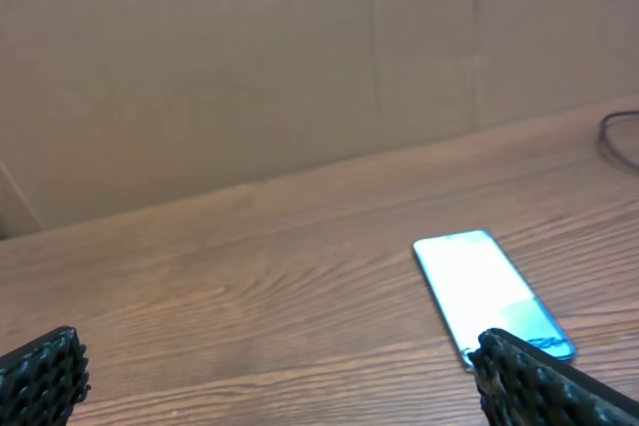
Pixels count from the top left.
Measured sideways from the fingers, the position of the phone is 18 cm right.
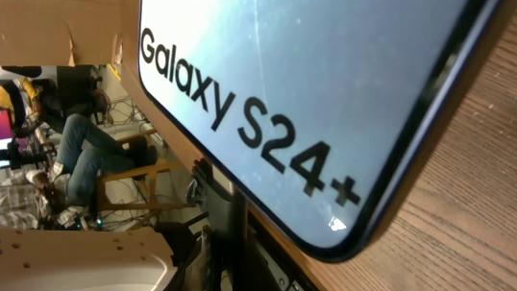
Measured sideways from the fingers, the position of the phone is 1 cm right.
